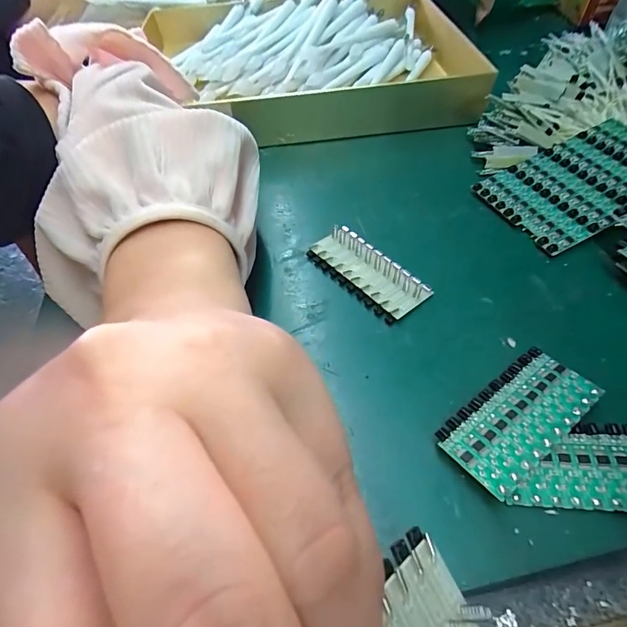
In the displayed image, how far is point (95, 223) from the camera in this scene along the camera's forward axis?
172 millimetres

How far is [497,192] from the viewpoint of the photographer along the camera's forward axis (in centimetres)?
28.6

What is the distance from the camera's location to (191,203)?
175 mm

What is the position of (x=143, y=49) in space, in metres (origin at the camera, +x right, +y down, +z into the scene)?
(-0.104, -0.162, 0.242)

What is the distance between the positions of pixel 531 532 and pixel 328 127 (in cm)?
31.9

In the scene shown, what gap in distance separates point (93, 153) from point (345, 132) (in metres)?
0.230

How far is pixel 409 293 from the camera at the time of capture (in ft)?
0.776

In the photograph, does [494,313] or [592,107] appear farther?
[592,107]

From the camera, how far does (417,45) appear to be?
43.7cm

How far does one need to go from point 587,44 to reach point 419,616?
0.450 meters

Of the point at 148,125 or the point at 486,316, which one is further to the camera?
the point at 486,316

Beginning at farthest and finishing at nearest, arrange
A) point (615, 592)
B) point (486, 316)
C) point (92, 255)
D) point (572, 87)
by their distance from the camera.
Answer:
point (572, 87), point (486, 316), point (92, 255), point (615, 592)

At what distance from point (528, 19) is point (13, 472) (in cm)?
69.3

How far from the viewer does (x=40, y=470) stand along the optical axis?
0.064 meters

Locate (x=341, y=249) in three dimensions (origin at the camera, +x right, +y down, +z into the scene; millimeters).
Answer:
(19, -43, 262)

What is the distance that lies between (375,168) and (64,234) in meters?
0.257

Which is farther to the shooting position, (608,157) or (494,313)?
(608,157)

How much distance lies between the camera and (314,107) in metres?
0.328

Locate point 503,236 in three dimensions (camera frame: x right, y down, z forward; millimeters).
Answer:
(130, -52, 270)

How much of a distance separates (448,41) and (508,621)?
0.511m

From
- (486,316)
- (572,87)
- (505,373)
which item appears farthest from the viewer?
(572,87)

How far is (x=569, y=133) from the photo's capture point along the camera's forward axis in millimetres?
307

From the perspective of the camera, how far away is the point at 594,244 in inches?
10.02
